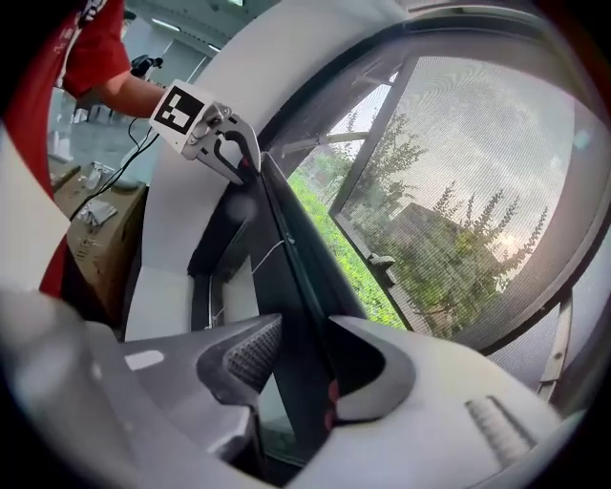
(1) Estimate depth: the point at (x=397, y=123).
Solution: approximately 14.0 in
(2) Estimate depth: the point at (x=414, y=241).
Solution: approximately 14.1 in
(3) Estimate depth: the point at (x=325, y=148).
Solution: approximately 17.3 in
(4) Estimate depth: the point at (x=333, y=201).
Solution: approximately 23.5 in
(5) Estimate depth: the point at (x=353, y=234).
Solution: approximately 20.6 in
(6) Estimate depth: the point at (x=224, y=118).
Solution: approximately 6.4 in
